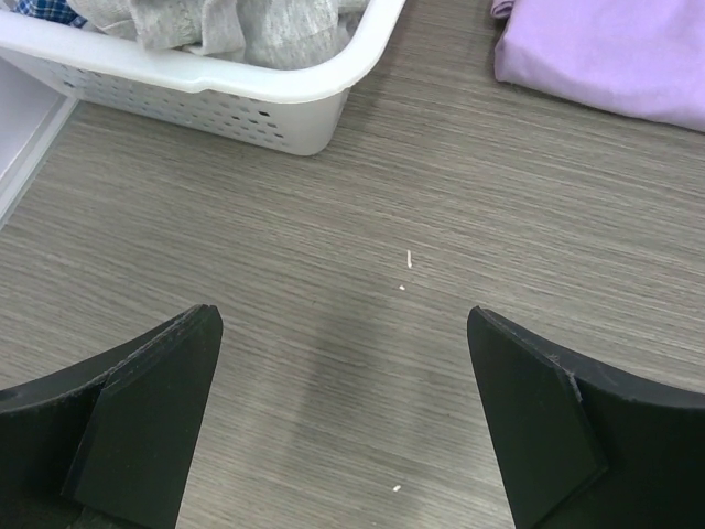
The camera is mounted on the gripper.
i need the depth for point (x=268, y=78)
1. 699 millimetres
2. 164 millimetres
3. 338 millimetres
2

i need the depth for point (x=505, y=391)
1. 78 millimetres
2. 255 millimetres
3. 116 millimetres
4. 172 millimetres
3

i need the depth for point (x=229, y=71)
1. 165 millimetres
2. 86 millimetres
1

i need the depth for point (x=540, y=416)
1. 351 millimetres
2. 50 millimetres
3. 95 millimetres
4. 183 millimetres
3

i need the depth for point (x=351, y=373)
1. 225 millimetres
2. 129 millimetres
1

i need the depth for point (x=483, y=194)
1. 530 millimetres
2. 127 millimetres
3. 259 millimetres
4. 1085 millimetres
3

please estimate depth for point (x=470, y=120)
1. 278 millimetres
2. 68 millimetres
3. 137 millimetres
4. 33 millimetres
1

